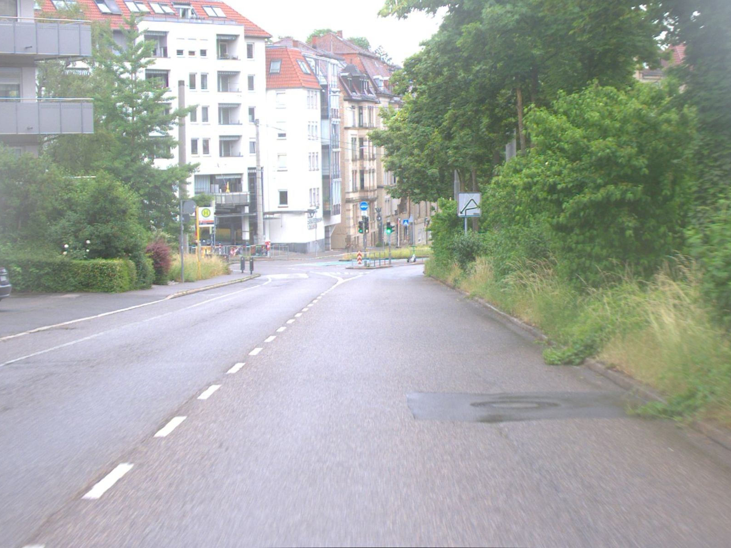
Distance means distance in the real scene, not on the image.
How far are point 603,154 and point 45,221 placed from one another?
3324 centimetres

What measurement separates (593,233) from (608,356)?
4.66 meters

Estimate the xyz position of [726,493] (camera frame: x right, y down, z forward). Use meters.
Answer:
(2.19, 1.33, 9.48)

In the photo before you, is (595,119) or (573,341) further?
(595,119)

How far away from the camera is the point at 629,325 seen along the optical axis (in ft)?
60.0

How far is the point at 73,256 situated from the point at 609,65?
27.8 meters

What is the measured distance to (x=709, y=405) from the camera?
42.3 feet

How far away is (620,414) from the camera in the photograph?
45.8 ft

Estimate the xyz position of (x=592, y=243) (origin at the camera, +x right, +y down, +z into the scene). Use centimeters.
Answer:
(337, -44, 2318)

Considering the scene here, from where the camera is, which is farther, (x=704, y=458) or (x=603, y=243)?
(x=603, y=243)

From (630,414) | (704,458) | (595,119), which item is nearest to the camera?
(704,458)

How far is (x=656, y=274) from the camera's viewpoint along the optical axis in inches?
897

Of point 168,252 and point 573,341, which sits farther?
point 168,252

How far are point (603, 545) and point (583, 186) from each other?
50.2 feet

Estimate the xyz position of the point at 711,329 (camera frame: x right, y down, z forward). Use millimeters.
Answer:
(3301, 527, 14916)

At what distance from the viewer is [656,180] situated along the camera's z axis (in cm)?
2243

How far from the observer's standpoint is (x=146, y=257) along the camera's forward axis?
2140 inches

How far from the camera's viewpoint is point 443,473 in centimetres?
1045

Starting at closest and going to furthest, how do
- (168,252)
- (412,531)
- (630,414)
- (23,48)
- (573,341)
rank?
(412,531)
(630,414)
(573,341)
(23,48)
(168,252)

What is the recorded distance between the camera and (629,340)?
1808 cm

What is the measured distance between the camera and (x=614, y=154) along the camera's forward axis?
2186 cm

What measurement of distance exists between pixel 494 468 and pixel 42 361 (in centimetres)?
1159

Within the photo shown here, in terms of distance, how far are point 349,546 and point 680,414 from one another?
612 cm
